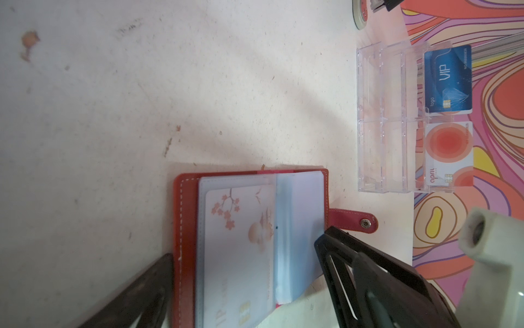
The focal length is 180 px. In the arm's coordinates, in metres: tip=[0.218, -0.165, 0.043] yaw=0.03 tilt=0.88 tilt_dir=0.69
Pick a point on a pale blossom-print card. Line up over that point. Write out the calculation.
Pale blossom-print card: at (238, 241)
Where the gripper would land: (235, 252)
Gap right in the picture ≈ 0.002 m
Gap up in the picture ≈ 0.006 m
Picture right, in the arm's axes = (cos(yaw), sin(yaw)) = (cos(0.03), sin(0.03)) = (1.000, 0.030)
Picture up, in the arm's axes = (-sin(yaw), cos(yaw)) = (-0.030, 1.000)
Move = gap right × picture right + gap up × picture up = 0.002 × (1.000, 0.030) + 0.006 × (-0.030, 1.000) = (0.002, 0.006) m
Goal = tip + move = (0.218, -0.165) + (0.002, 0.006) = (0.220, -0.159) m
Distance to move = √(0.002² + 0.006²) = 0.006 m
Lined up before moving (within 0.02 m)? 0.006 < 0.02, so yes
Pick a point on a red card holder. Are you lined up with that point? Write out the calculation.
Red card holder: at (185, 227)
Where the gripper would land: (235, 252)
Gap right in the picture ≈ -0.028 m
Gap up in the picture ≈ 0.019 m
Picture right, in the arm's axes = (cos(yaw), sin(yaw)) = (cos(0.03), sin(0.03)) = (1.000, 0.030)
Picture up, in the arm's axes = (-sin(yaw), cos(yaw)) = (-0.030, 1.000)
Move = gap right × picture right + gap up × picture up = -0.028 × (1.000, 0.030) + 0.019 × (-0.030, 1.000) = (-0.029, 0.018) m
Goal = tip + move = (0.218, -0.165) + (-0.029, 0.018) = (0.189, -0.147) m
Distance to move = √((-0.029)² + 0.018²) = 0.034 m
Lined up (within 0.02 m)? 0.034 ≥ 0.02, so no
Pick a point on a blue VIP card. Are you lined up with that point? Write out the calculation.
Blue VIP card: at (447, 79)
Where the gripper would land: (235, 252)
Gap right in the picture ≈ 0.300 m
Gap up in the picture ≈ 0.162 m
Picture right, in the arm's axes = (cos(yaw), sin(yaw)) = (cos(0.03), sin(0.03)) = (1.000, 0.030)
Picture up, in the arm's axes = (-sin(yaw), cos(yaw)) = (-0.030, 1.000)
Move = gap right × picture right + gap up × picture up = 0.300 × (1.000, 0.030) + 0.162 × (-0.030, 1.000) = (0.295, 0.171) m
Goal = tip + move = (0.218, -0.165) + (0.295, 0.171) = (0.513, 0.006) m
Distance to move = √(0.295² + 0.171²) = 0.341 m
Lined up (within 0.02 m)? 0.341 ≥ 0.02, so no
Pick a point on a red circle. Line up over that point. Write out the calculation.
Red circle: at (449, 153)
Where the gripper would land: (235, 252)
Gap right in the picture ≈ 0.308 m
Gap up in the picture ≈ 0.065 m
Picture right, in the arm's axes = (cos(yaw), sin(yaw)) = (cos(0.03), sin(0.03)) = (1.000, 0.030)
Picture up, in the arm's axes = (-sin(yaw), cos(yaw)) = (-0.030, 1.000)
Move = gap right × picture right + gap up × picture up = 0.308 × (1.000, 0.030) + 0.065 × (-0.030, 1.000) = (0.306, 0.074) m
Goal = tip + move = (0.218, -0.165) + (0.306, 0.074) = (0.524, -0.091) m
Distance to move = √(0.306² + 0.074²) = 0.315 m
Lined up before moving (within 0.02 m)? 0.315 ≥ 0.02, so no
